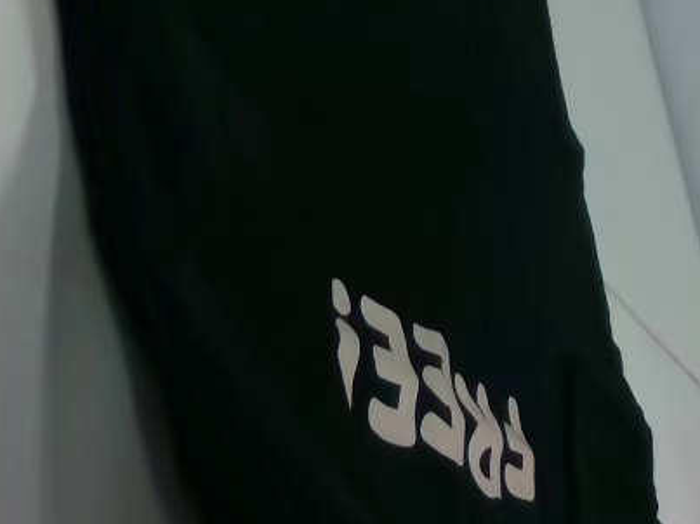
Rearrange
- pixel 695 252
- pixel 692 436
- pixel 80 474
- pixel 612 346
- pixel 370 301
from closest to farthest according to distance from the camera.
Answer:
pixel 80 474 < pixel 370 301 < pixel 612 346 < pixel 692 436 < pixel 695 252

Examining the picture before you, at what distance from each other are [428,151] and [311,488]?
215mm

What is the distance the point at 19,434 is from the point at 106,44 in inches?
4.33

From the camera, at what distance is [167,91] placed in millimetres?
288

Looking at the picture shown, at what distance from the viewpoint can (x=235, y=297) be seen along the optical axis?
0.304m

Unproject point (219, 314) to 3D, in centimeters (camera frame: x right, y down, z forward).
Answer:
(-3.6, 1.5, 29.4)

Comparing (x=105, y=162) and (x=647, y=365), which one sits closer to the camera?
(x=105, y=162)

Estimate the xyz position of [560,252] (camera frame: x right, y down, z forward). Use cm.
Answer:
(12.2, -0.6, 62.6)

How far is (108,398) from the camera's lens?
0.836ft

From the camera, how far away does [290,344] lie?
1.076ft

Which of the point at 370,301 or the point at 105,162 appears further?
the point at 370,301

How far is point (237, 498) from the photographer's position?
0.276 meters

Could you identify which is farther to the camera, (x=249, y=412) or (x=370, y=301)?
(x=370, y=301)

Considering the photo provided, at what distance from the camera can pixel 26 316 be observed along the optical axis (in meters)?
0.238

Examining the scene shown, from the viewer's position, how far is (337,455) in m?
0.339

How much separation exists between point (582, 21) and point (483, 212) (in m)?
0.442

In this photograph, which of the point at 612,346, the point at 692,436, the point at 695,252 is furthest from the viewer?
the point at 695,252

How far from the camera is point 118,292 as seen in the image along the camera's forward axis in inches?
10.35

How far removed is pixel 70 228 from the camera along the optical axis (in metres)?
0.260

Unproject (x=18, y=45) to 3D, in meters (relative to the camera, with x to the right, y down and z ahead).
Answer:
(-0.084, -0.055, 0.262)

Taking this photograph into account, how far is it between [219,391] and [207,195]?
0.184 ft

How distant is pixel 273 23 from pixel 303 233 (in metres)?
0.083

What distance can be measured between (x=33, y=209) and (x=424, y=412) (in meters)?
0.197
